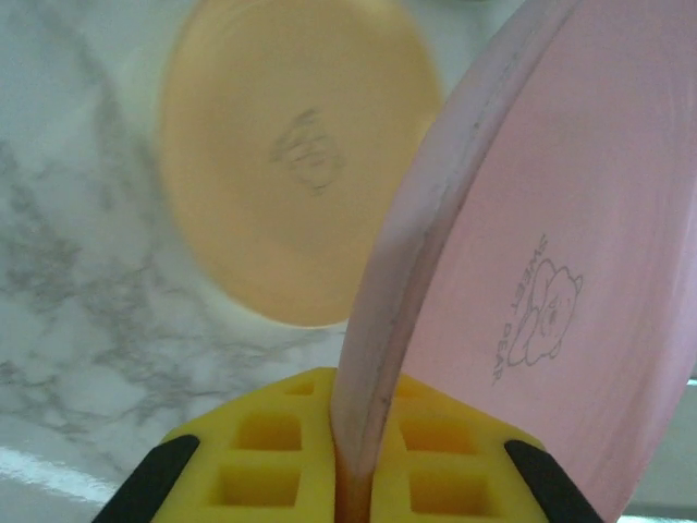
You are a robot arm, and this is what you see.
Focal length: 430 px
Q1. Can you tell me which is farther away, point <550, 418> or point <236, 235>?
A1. point <236, 235>

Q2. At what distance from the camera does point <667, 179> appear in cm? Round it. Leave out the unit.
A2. 15

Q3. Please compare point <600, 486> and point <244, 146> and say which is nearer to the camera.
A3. point <600, 486>

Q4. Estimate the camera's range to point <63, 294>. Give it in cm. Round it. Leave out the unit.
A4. 19

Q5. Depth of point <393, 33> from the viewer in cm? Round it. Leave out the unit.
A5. 28

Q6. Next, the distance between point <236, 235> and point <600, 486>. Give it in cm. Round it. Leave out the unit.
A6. 21

